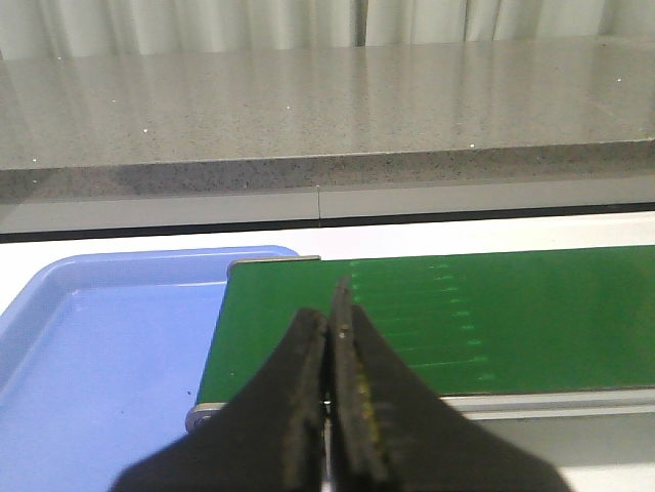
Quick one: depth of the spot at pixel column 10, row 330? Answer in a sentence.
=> Relative to the camera, the spot at pixel column 10, row 330 sits at a depth of 0.433 metres.
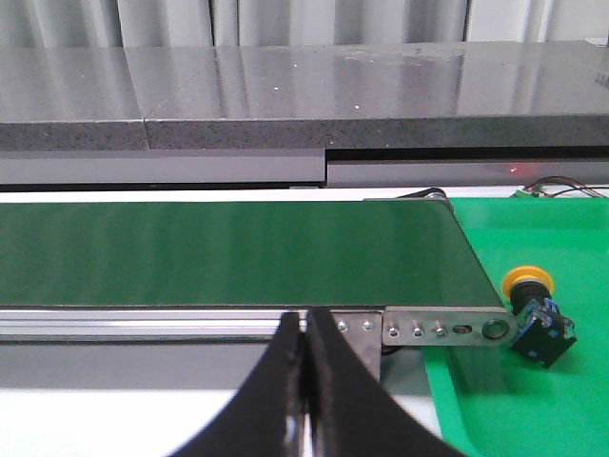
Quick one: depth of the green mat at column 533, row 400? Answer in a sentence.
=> Relative to the camera, the green mat at column 533, row 400 sits at a depth of 0.308 metres.
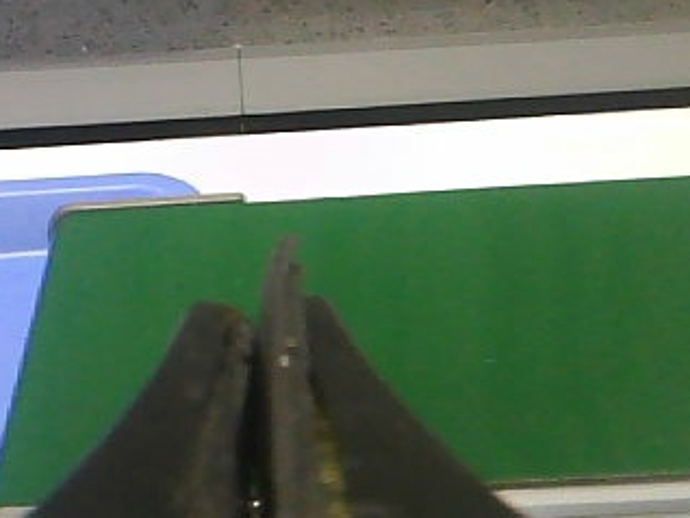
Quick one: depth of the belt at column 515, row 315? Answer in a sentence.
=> Relative to the camera, the belt at column 515, row 315 sits at a depth of 0.378 metres.
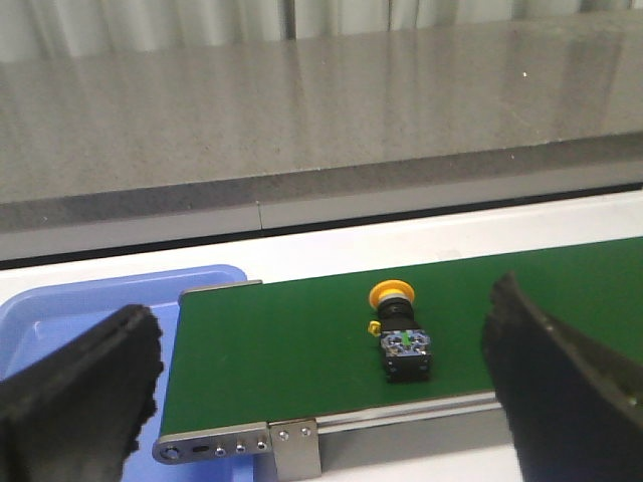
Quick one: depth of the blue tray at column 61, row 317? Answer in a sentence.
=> Relative to the camera, the blue tray at column 61, row 317 sits at a depth of 0.546 metres.
